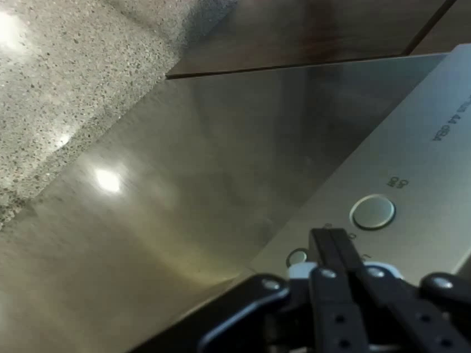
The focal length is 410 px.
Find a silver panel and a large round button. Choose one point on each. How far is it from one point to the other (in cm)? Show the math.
Silver panel: pixel (460, 162), depth ≈ 20.3 cm
Large round button: pixel (373, 212), depth ≈ 20.6 cm
Offset across the image ≈ 4.9 cm
Depth offset = 20.6 - 20.3 = 0.3 cm
Straight-line distance = sqrt(offset across the image^2 + depth offset^2) = sqrt(4.9^2 + 0.3^2) = 4.9 cm
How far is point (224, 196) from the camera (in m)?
0.337
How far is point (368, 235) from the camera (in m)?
0.199
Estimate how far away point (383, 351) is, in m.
0.096
